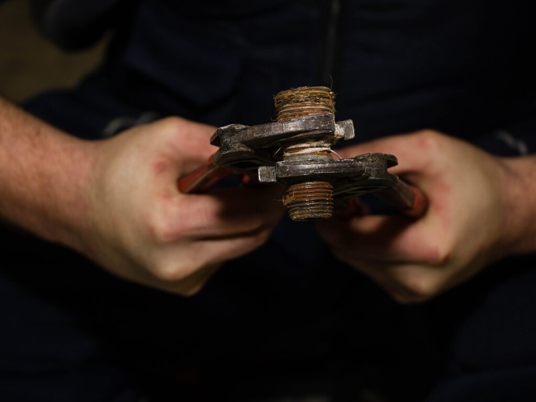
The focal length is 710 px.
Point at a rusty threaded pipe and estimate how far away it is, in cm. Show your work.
Location: (313, 191)
Opposite edges: (303, 87), (310, 220)
Apparent span = √((310 − 303)² + (220 − 87)²) = 133 px
True span ≈ 6.0 cm
Distance = focal length × true span ÷ apparent span = 710 × 6.0 ÷ 133 = 32.0 cm
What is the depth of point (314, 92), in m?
0.321
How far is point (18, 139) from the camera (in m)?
0.448
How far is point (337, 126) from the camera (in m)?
0.320
